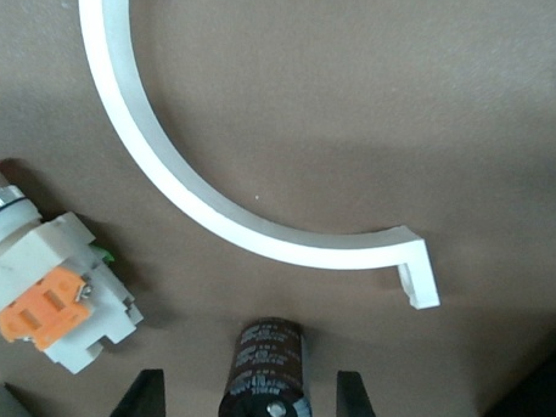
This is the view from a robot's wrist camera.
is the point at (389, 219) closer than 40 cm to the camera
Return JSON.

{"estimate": true}

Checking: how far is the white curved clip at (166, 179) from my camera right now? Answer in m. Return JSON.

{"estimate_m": 0.150}

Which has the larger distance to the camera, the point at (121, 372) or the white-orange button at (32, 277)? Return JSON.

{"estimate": "point at (121, 372)"}

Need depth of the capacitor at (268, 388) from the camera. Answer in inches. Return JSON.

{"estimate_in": 5.6}

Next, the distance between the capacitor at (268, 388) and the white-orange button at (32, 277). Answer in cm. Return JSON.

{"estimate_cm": 8.5}

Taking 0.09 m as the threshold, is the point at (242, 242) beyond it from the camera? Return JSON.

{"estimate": true}

